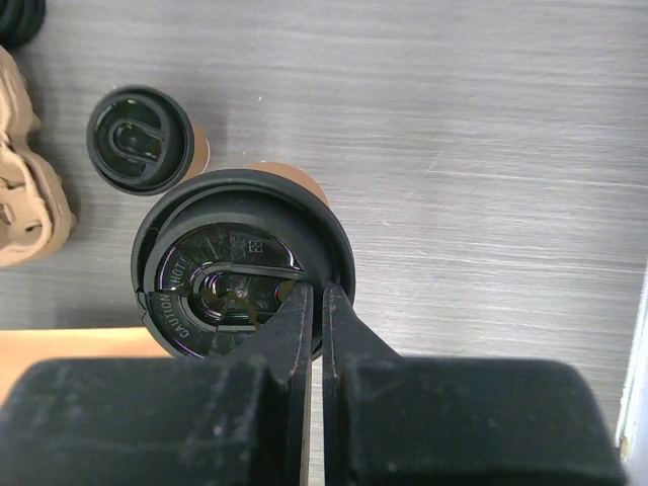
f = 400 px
In the actual world, pixel (x=107, y=259) is how far from pixel (x=428, y=262)?
A: 0.351 m B: 0.225 m
A
Estimate the distance between the camera and pixel (x=107, y=259).
A: 0.435 m B: 0.797 m
A
Who's farther from the camera here, pixel (x=560, y=131) or pixel (x=307, y=277)?
A: pixel (x=560, y=131) B: pixel (x=307, y=277)
A
